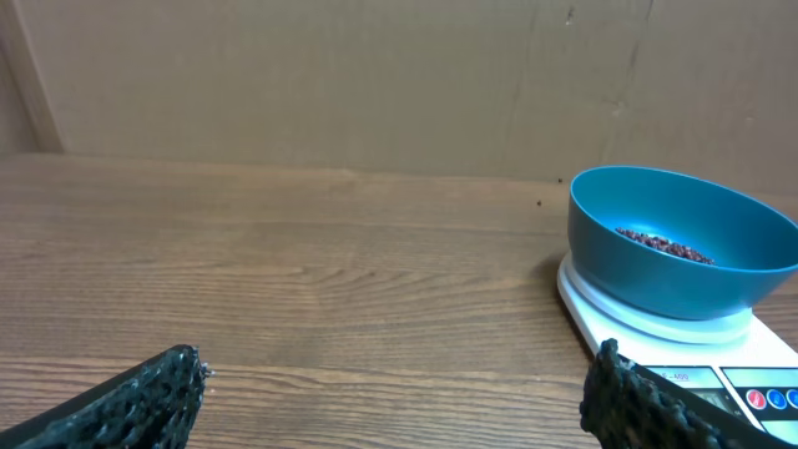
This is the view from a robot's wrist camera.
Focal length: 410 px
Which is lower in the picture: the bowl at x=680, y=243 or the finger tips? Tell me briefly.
The finger tips are lower in the picture.
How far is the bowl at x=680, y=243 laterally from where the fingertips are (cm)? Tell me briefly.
Roughly 26.8 cm to the right for the bowl at x=680, y=243.
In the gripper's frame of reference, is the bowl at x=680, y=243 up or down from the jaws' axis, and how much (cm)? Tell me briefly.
Move 11.2 cm down.
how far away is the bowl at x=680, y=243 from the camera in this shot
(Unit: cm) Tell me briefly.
Close to 38.3 cm.
